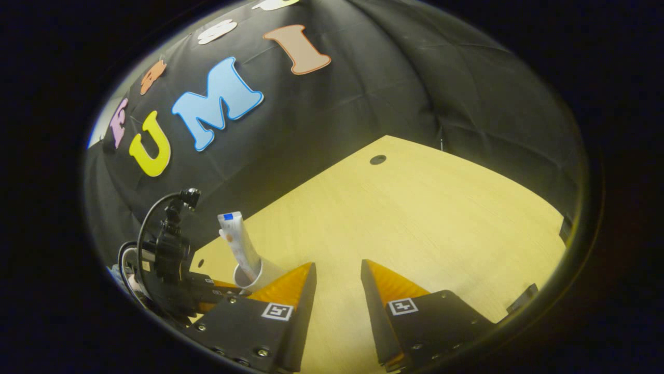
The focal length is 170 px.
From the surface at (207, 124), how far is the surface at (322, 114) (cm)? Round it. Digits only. 42
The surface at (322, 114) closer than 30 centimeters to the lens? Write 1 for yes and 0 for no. 0
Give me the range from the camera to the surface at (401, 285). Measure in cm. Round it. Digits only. 9
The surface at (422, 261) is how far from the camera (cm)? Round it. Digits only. 20
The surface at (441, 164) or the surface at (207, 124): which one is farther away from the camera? surface at (207, 124)
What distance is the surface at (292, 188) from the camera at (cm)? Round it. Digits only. 63
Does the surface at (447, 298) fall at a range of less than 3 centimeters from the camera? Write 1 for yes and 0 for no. 0
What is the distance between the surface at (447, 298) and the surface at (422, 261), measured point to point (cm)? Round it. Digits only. 16
